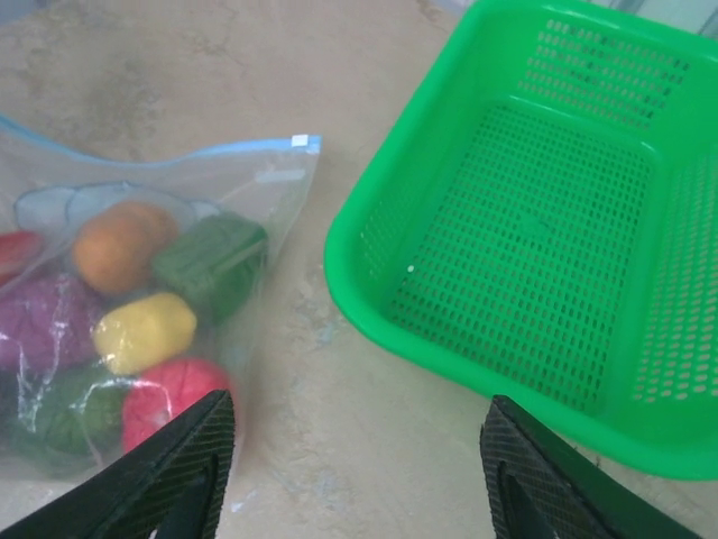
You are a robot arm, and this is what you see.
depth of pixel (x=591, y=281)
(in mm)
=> It's 371 mm away.
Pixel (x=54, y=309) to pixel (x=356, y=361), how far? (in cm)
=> Somewhere around 20.5 cm.
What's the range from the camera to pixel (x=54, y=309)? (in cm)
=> Estimated at 27.7 cm.
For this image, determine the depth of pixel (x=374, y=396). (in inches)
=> It's 12.8 in away.
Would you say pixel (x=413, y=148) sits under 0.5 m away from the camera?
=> Yes.
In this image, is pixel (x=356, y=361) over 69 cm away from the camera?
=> No.
